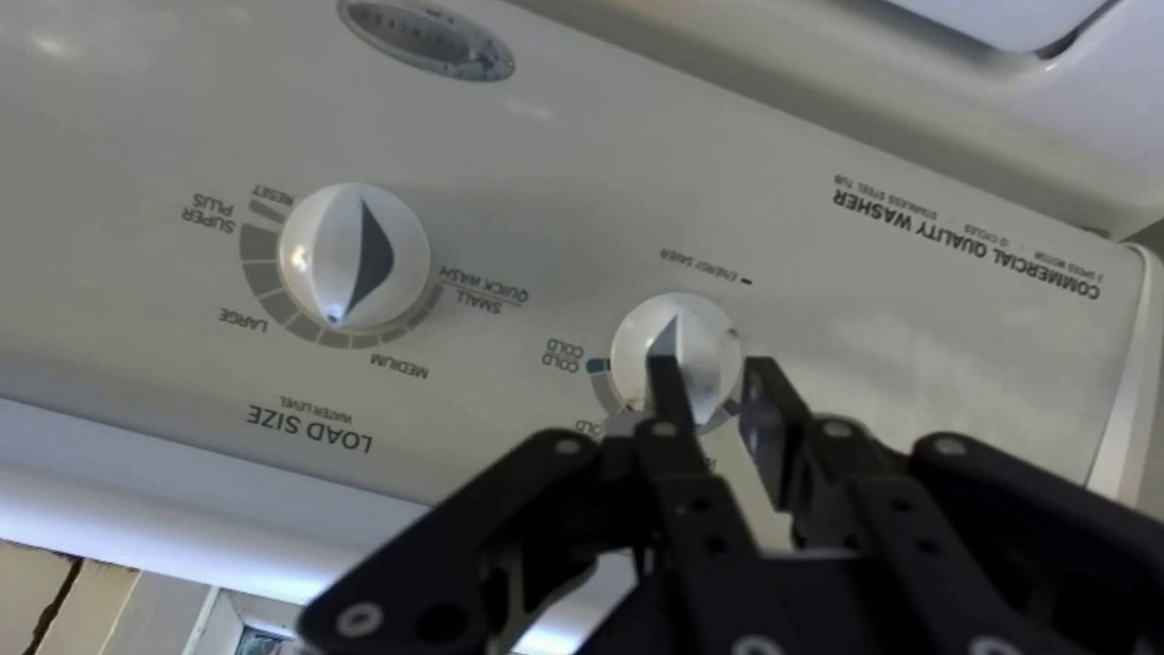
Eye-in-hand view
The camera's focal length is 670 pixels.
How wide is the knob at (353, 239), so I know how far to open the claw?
0.04 m or so.

